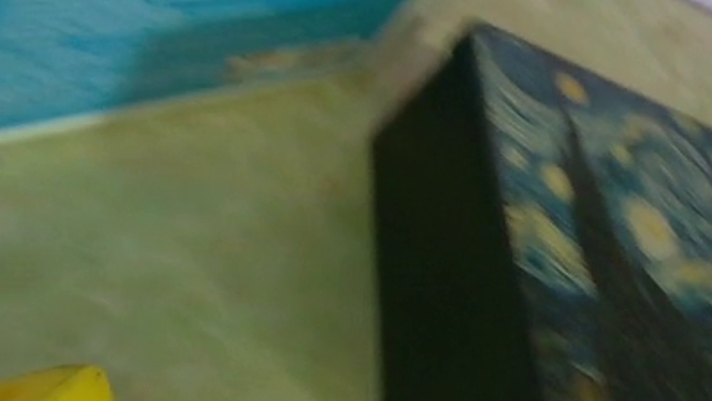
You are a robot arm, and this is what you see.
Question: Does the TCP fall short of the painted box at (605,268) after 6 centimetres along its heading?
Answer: yes

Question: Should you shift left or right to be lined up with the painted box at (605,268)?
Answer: right

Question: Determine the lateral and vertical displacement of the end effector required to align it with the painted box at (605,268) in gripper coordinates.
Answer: right: 5.3 centimetres, down: 10.1 centimetres

